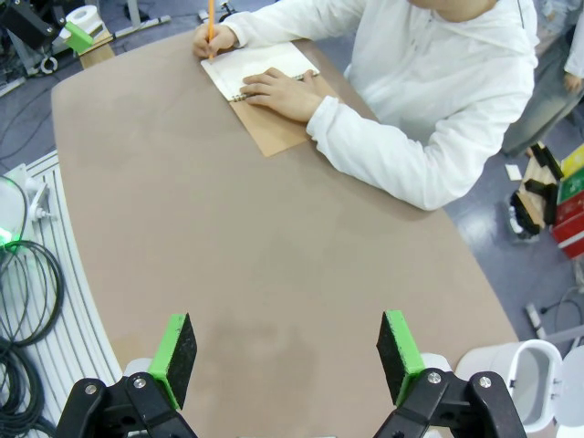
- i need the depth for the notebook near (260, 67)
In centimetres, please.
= 62.8
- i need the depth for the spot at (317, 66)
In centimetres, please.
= 66.2
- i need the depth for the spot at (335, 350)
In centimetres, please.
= 45.1
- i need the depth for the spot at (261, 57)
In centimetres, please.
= 64.3
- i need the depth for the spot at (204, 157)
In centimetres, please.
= 53.6
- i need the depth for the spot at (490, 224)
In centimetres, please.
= 167.7
